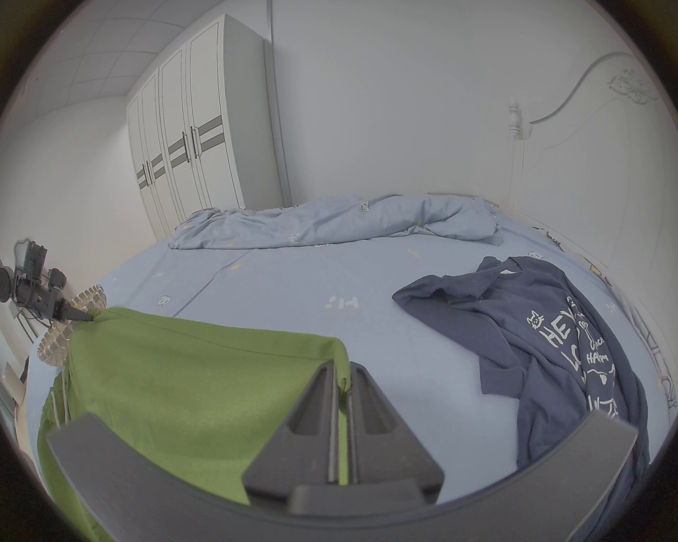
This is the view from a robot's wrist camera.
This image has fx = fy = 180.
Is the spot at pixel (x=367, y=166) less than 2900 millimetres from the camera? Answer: yes
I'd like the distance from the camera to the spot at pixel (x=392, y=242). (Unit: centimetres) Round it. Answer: around 47 centimetres
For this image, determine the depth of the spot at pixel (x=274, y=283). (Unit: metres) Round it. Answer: around 0.34 metres
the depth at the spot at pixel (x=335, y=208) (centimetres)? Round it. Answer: around 58 centimetres
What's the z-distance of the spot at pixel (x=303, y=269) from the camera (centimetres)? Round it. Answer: around 38 centimetres
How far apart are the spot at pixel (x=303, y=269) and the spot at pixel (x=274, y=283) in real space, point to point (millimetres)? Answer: around 69 millimetres
